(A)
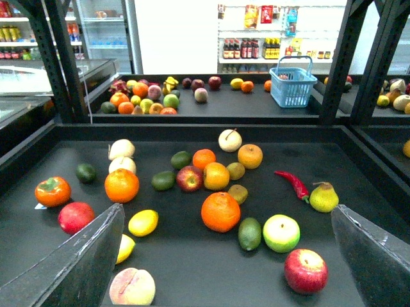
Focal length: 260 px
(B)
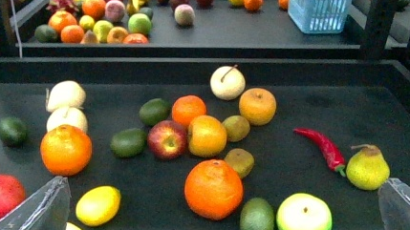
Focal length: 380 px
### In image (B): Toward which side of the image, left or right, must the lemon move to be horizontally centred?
right

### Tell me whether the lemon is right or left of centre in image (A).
left

